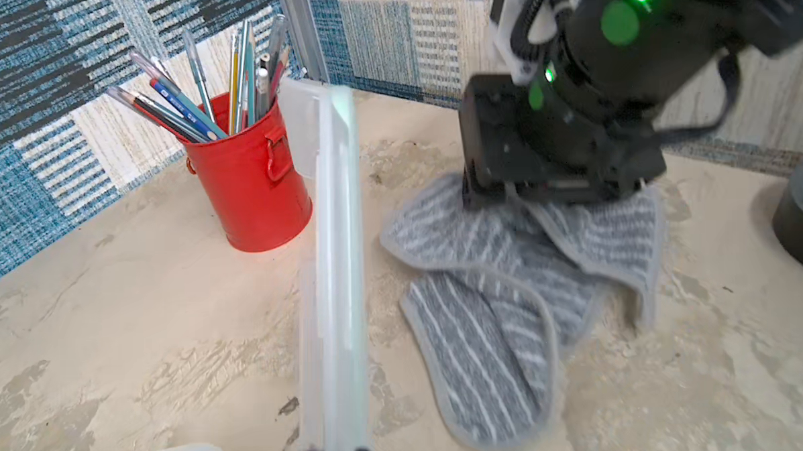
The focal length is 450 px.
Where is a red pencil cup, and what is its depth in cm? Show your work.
Location: (255, 187)
Edges: (232, 135), (281, 244)
Size in pixels = √((281 − 232)² + (244 − 135)²) = 120 px
Physical size ≈ 10.9 cm
Distance = focal length × physical size ÷ size in pixels = 450 × 10.9 ÷ 120 = 40.9 cm
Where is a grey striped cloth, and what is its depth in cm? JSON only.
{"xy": [518, 263], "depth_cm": 30.2}
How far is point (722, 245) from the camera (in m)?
0.307
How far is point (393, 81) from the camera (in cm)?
65.5
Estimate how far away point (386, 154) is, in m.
0.495
